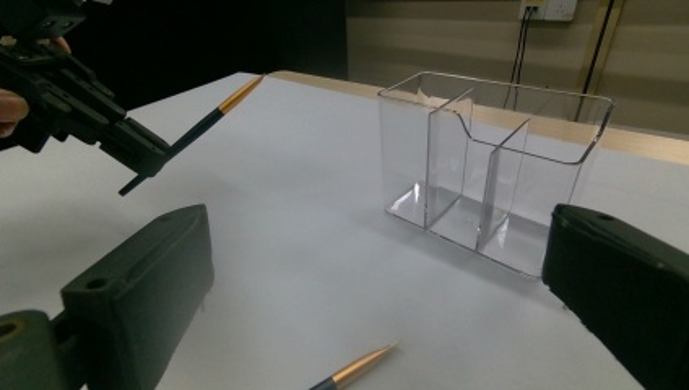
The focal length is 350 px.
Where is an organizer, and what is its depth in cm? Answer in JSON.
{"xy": [460, 158], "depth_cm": 21.7}
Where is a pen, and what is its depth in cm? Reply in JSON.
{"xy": [353, 371], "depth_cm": 18.1}
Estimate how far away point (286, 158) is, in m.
0.394
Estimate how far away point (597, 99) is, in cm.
20.1
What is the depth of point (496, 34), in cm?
136.4
